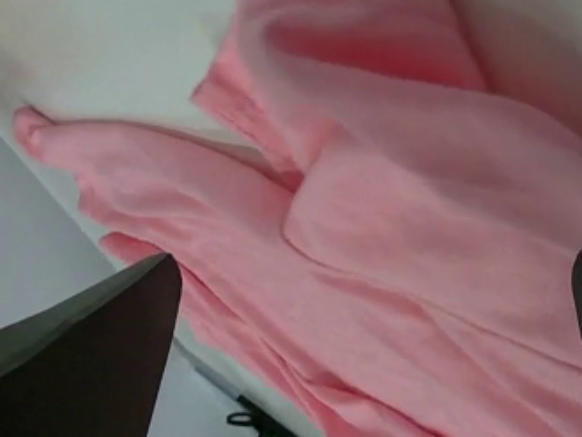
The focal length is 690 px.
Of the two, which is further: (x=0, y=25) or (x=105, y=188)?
(x=105, y=188)

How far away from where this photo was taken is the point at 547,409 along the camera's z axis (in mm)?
188

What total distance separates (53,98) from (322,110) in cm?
35.9

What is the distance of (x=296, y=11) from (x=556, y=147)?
59mm

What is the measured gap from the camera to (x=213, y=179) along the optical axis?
11.48 inches

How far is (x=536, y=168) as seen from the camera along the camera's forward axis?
0.126 metres

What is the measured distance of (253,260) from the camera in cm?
34.7

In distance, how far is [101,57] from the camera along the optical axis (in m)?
0.328

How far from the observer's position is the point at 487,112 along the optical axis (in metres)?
0.127

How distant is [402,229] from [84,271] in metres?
0.855

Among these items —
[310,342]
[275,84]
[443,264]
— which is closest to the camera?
[275,84]

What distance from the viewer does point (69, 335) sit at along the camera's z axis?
4.09 inches

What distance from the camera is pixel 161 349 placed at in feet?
0.474

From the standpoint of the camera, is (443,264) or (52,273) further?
(52,273)

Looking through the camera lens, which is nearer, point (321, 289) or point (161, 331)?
point (161, 331)

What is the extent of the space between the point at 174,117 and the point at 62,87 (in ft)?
0.494

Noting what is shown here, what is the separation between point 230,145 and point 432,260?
0.130 meters

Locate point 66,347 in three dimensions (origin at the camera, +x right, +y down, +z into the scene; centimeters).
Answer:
(-3.1, 1.8, 10.3)

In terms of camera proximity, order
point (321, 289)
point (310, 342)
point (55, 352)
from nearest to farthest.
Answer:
point (55, 352) → point (321, 289) → point (310, 342)

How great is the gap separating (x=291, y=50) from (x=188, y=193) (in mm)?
182

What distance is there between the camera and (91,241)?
37.68 inches

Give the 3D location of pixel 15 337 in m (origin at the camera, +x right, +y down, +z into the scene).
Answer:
(-0.038, 0.016, 0.102)

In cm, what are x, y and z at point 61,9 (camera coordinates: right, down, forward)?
(-10.4, -9.6, 32.6)
